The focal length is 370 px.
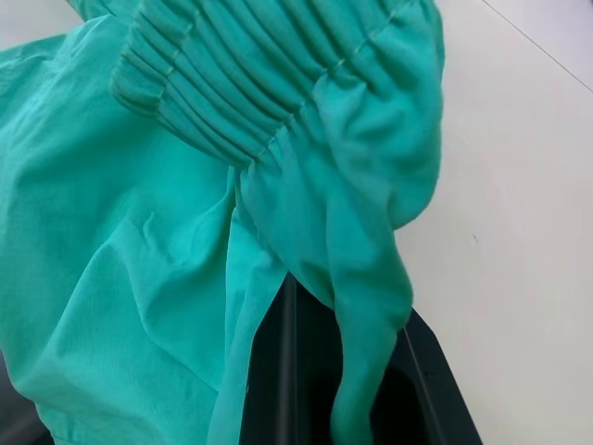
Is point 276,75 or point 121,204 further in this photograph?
point 121,204

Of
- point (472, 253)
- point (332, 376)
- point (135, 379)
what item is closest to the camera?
point (332, 376)

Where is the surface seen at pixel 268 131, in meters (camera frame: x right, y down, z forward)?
(-0.005, -0.017, 0.071)

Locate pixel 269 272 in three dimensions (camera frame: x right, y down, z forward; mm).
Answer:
(-5, 11, 80)

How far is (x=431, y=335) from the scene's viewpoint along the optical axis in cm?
6.6

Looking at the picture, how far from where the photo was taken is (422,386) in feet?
0.19

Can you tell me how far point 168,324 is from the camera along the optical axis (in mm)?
101

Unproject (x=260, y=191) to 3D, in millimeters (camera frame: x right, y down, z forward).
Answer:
(-6, -6, 73)

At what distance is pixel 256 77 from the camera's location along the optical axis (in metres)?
0.07

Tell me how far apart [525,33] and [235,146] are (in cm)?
33.5

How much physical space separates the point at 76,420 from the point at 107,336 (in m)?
0.03

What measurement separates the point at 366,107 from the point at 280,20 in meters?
0.02

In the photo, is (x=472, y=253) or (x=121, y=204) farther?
(x=472, y=253)

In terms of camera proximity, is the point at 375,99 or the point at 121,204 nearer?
the point at 375,99

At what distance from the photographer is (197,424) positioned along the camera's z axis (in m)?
0.10

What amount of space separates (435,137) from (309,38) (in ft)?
0.09

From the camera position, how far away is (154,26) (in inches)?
2.62

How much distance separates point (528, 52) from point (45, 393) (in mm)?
374

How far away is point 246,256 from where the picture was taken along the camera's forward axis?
0.09 m

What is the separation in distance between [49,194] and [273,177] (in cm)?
8.2

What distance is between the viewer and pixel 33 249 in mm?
108

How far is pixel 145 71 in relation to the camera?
7.1cm

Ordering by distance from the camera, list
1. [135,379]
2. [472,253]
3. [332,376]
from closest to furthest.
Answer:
[332,376], [135,379], [472,253]
